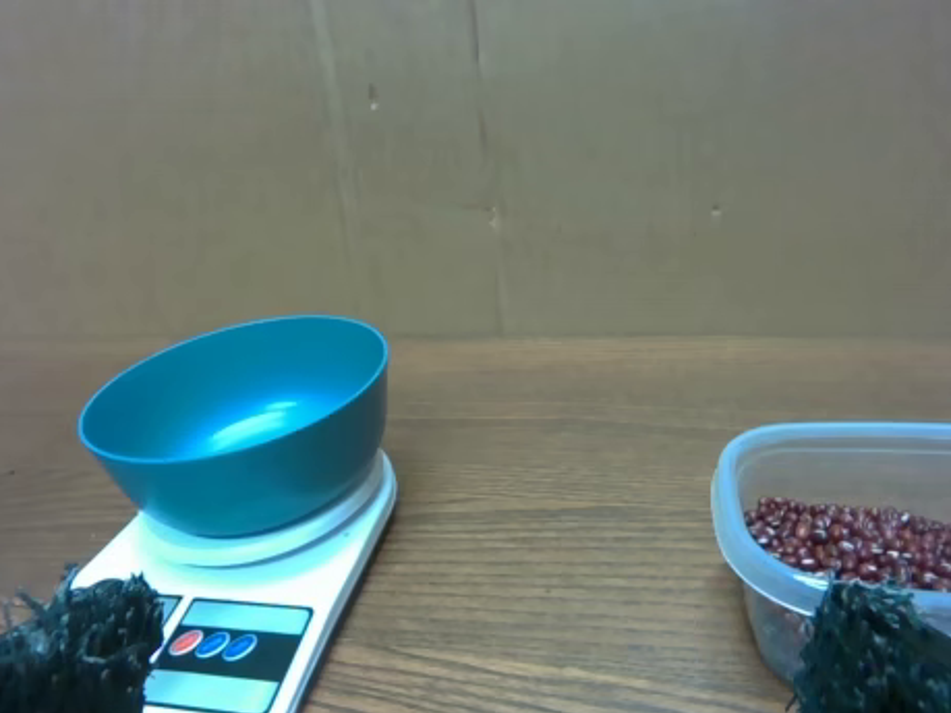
Sliding the white kitchen scale at 253,589 over to the blue bowl at 235,428 would move it in the image in this vertical direction: up.
As seen in the photo, from the white kitchen scale at 253,589 the gripper is off to the right.
Side of the gripper the blue bowl at 235,428 is on (as seen in the image): left
